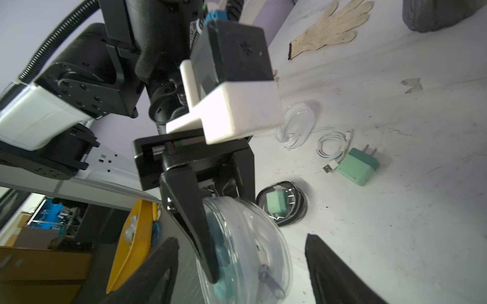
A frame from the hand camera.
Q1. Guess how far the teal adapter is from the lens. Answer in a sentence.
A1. The distance between the lens and the teal adapter is 0.275 m.

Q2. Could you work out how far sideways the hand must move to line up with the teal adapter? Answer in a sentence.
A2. Relative to the jaws, the side-to-side position of the teal adapter is 0.190 m right.

